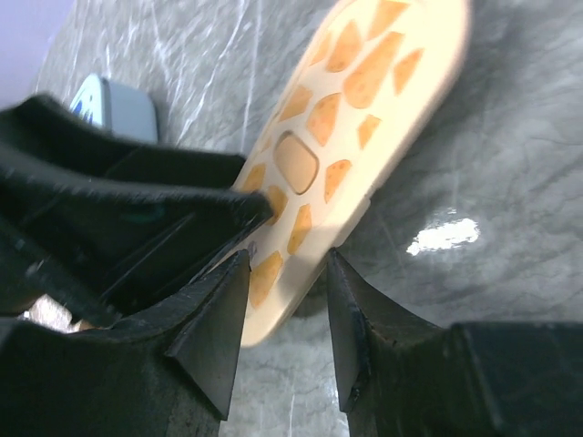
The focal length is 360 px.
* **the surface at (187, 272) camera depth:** 16.3 centimeters.
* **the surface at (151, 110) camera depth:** 31.2 centimeters.
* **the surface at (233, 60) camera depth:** 25.6 centimeters.
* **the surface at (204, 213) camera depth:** 15.6 centimeters.
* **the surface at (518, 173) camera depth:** 13.0 centimeters.
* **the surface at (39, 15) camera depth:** 57.6 centimeters.
